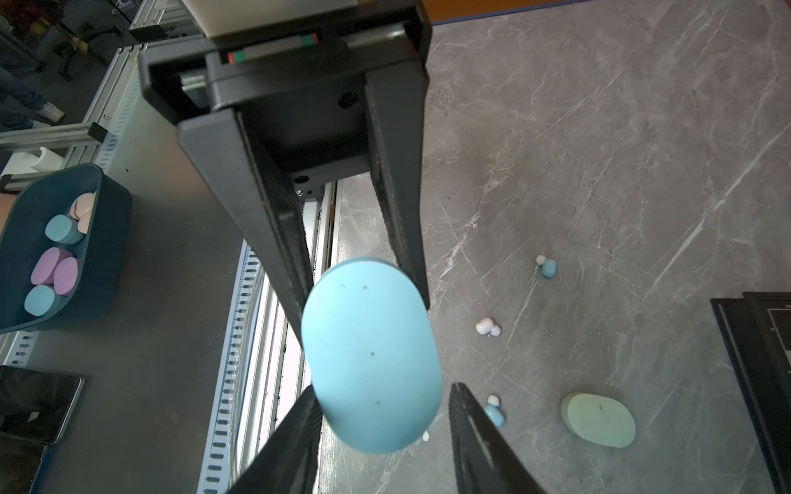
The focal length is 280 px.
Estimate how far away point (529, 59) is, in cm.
47.2
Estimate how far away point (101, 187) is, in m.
0.428
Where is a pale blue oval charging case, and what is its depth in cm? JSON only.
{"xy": [369, 345], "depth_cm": 8.1}
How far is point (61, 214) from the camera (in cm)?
49.1
